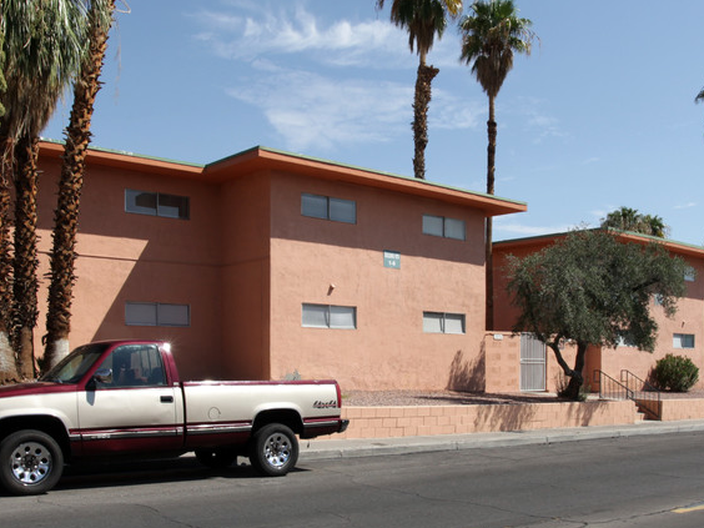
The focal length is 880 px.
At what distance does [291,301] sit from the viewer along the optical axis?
22.8 meters

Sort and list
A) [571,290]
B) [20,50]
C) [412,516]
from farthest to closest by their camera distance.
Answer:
[571,290], [20,50], [412,516]

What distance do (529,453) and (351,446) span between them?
3361mm

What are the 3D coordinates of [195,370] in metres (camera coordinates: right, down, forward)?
(-4.16, 2.84, 23.91)

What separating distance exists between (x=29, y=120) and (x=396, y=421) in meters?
9.08

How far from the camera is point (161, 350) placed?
1145 centimetres

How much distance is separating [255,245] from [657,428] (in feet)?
37.6

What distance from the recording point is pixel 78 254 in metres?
21.7

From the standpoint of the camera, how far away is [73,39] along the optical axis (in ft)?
54.9

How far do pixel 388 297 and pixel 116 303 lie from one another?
7.32 meters

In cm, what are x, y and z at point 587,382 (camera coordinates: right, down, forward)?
(811, 409, 2981)

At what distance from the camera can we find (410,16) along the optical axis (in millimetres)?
30542

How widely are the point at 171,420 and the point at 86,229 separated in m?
12.1

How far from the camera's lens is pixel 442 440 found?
676 inches

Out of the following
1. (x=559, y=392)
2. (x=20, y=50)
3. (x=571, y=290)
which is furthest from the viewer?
(x=559, y=392)

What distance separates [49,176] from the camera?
21840mm

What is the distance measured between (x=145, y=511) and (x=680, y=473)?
8274 millimetres

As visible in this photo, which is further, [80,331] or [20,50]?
[80,331]

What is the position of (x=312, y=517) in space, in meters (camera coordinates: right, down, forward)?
(-0.40, 2.64, 9.25)

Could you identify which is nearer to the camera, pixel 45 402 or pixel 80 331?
pixel 45 402

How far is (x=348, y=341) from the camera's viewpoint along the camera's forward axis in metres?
23.9

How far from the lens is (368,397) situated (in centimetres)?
2245

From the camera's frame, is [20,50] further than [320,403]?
Yes
